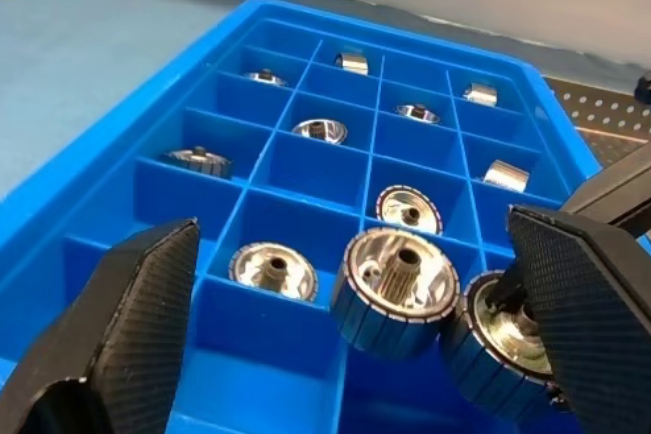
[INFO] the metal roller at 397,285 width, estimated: 3.3 cm
